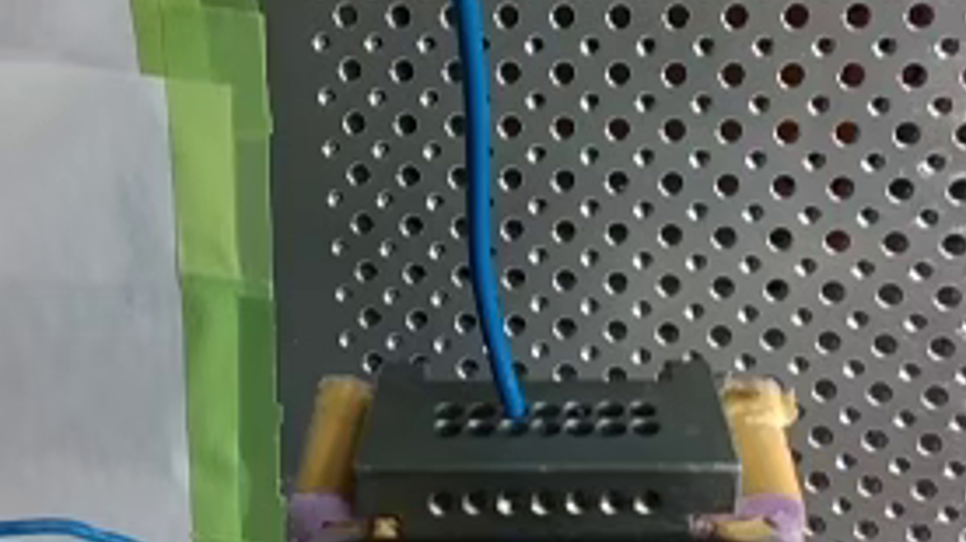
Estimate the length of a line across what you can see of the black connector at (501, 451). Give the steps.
Real size ≈ 4.1 cm
Edge pixels: (358, 451), (733, 451)
Apparent size = 733 - 358 = 375 px
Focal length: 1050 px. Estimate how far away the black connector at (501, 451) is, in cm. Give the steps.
Distance = focal length * real size / apparent size = 1050 * 4.1 / 375 = 11.5 cm
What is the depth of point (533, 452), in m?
0.114
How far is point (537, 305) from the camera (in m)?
0.415
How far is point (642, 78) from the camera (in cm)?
37.6
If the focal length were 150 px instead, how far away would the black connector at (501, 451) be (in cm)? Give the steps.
Distance = focal length * real size / apparent size = 150 * 4.1 / 375 = 1.6 cm
